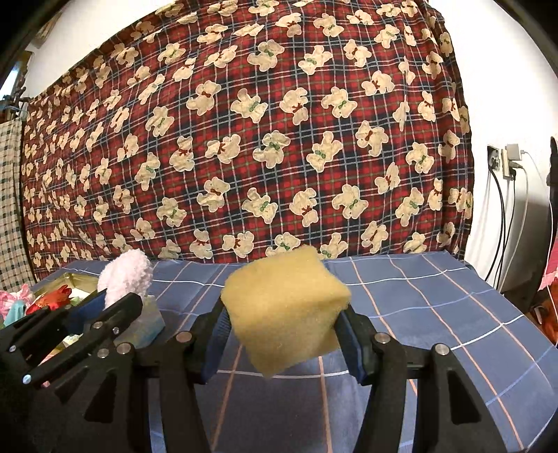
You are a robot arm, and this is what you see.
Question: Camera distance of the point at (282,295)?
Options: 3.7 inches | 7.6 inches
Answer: 3.7 inches

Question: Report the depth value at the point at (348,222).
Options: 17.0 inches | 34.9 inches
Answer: 17.0 inches

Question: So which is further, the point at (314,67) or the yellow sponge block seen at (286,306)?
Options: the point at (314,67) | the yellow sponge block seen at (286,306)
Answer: the point at (314,67)

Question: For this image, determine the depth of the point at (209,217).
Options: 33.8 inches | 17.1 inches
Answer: 17.1 inches

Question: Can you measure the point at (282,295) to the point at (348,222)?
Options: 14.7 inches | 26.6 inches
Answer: 14.7 inches

